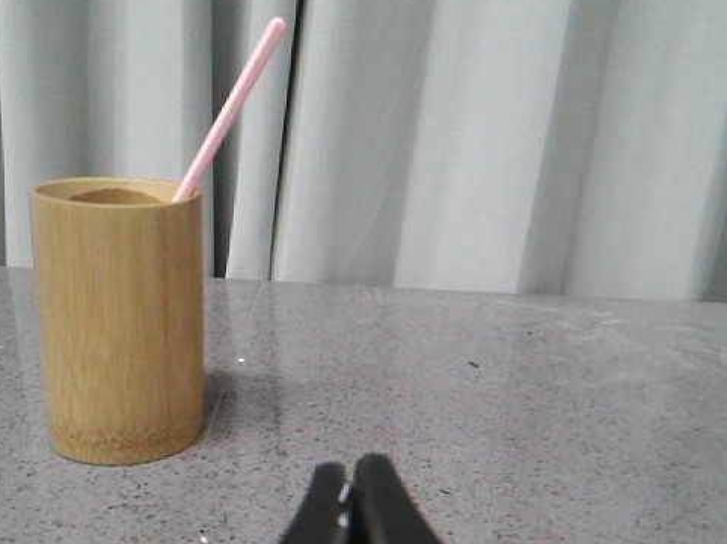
Query: What is the real-world size of the bamboo cup at its longest?
Result: That's around 14.6 cm.
Query: teleop here, will the bamboo cup fit between the pads at 3.8 cm open? (Y/N)
Result: N
